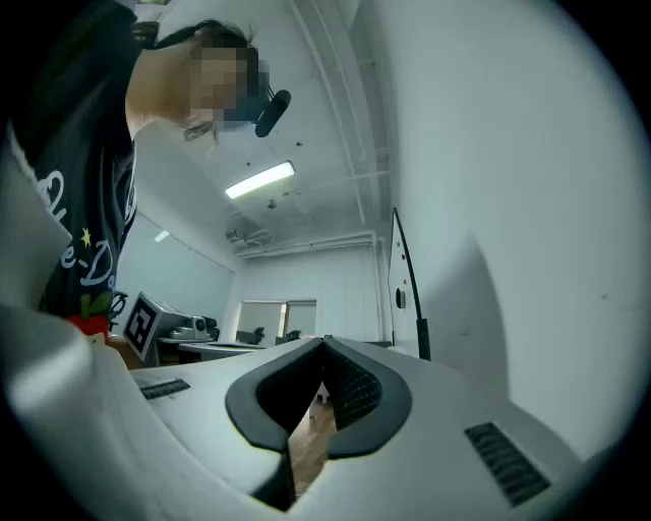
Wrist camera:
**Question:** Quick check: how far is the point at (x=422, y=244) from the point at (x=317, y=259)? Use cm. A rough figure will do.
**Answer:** Around 215 centimeters.

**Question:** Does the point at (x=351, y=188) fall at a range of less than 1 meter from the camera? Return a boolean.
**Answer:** False

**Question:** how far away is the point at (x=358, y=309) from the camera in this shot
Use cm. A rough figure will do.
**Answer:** Around 243 centimeters.

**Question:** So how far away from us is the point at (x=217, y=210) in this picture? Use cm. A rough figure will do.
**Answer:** Around 299 centimeters.

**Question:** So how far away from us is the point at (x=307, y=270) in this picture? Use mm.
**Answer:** Around 3086 millimeters.

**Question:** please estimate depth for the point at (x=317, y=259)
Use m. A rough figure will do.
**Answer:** Around 3.11 meters.

